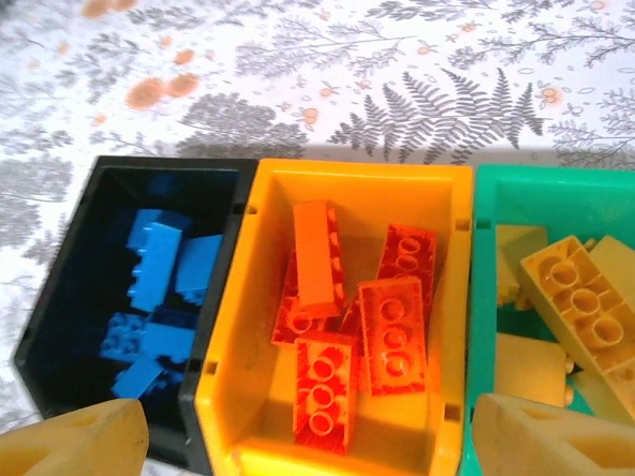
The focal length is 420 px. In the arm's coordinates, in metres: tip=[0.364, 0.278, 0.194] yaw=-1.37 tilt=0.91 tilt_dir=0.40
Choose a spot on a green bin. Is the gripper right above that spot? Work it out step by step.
Green bin: at (478, 279)
Where the gripper would land: (382, 439)
Offset right in the picture ≈ 0.058 m
Offset up in the picture ≈ 0.065 m
Picture right, in the arm's axes = (cos(yaw), sin(yaw)) = (cos(-1.37), sin(-1.37)) = (0.199, -0.980)
Picture up, in the arm's axes = (-sin(yaw), cos(yaw)) = (0.980, 0.199)
Move = offset right × picture right + offset up × picture up = 0.058 × (0.199, -0.980) + 0.065 × (0.980, 0.199) = (0.075, -0.044) m
Goal = tip + move = (0.364, 0.278) + (0.075, -0.044) = (0.439, 0.234) m
Length of the move = √(0.075² + (-0.044)²) = 0.087 m
Lined up (within 0.02 m)? 0.087 ≥ 0.02, so no
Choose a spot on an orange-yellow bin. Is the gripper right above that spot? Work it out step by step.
Orange-yellow bin: at (355, 169)
Where the gripper would land: (382, 439)
Offset right in the picture ≈ 0.006 m (as if seen from straight overhead; perspective puts the point's pixel left of the landing spot)
Offset up in the picture ≈ 0.135 m
Picture right, in the arm's axes = (cos(yaw), sin(yaw)) = (cos(-1.37), sin(-1.37)) = (0.199, -0.980)
Picture up, in the arm's axes = (-sin(yaw), cos(yaw)) = (0.980, 0.199)
Move = offset right × picture right + offset up × picture up = 0.006 × (0.199, -0.980) + 0.135 × (0.980, 0.199) = (0.133, 0.021) m
Goal = tip + move = (0.364, 0.278) + (0.133, 0.021) = (0.497, 0.299) m
Length of the move = √(0.133² + 0.021²) = 0.135 m
Lined up (within 0.02 m)? 0.135 ≥ 0.02, so no
